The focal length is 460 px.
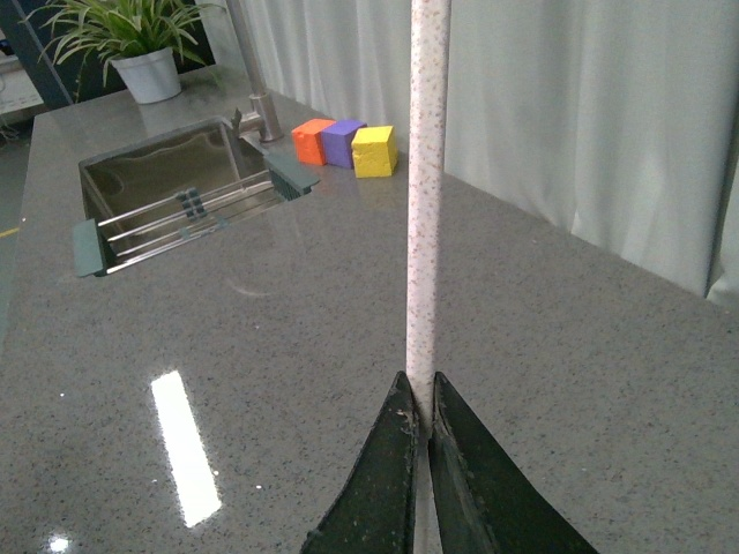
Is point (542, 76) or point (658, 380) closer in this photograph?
point (658, 380)

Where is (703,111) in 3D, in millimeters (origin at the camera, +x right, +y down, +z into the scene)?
(267, -137, 364)

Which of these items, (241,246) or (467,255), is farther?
(241,246)

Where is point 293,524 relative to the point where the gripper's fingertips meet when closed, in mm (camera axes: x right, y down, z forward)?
(-62, 150, 225)

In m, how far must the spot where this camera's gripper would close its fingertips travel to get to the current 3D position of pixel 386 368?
0.34

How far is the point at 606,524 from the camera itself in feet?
0.96

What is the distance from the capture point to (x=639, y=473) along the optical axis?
0.32m

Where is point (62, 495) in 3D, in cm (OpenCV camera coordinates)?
(-25.3, 17.6, 37.5)

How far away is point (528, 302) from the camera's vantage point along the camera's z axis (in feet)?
1.54

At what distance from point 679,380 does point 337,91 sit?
2.693ft

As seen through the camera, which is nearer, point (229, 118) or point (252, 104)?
point (252, 104)

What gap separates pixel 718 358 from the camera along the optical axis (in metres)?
0.38

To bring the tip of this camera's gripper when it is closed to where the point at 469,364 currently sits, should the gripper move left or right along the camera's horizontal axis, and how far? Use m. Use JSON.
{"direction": "right", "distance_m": 0.082}

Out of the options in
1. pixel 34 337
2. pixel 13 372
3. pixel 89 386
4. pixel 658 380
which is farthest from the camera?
pixel 34 337

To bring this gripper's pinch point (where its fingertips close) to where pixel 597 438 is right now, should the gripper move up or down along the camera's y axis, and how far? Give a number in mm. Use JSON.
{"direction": "down", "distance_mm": 94}

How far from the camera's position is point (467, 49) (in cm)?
57.6

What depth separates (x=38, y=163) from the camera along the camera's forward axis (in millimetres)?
1153

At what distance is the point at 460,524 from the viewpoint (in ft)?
0.23

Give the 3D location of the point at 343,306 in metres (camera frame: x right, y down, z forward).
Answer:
(-0.030, 0.027, 0.513)

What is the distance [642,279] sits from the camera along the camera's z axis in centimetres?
46.9

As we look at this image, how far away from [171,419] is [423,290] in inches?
16.02

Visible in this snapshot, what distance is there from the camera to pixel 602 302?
17.84 inches

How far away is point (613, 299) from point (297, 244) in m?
0.39

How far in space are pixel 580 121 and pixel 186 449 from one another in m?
0.50

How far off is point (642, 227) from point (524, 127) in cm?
18.1

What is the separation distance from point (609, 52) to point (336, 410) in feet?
1.35

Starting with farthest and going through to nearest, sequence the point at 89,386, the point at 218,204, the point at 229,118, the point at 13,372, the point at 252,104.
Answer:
the point at 229,118 → the point at 252,104 → the point at 218,204 → the point at 13,372 → the point at 89,386
